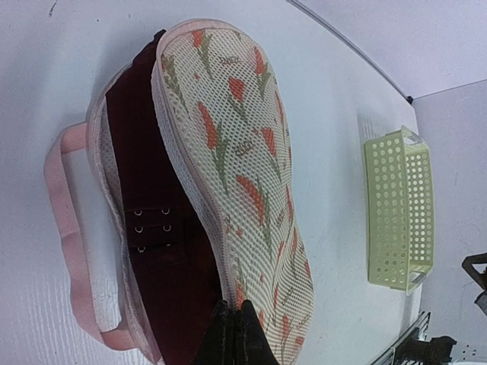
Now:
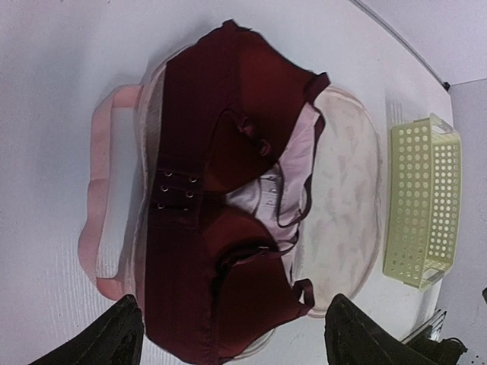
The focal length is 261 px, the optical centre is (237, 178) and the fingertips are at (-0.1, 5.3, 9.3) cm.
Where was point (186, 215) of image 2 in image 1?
[170, 251]
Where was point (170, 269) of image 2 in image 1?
[170, 306]
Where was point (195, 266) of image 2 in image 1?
[193, 297]
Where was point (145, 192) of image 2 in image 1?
[122, 234]
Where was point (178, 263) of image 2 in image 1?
[177, 298]
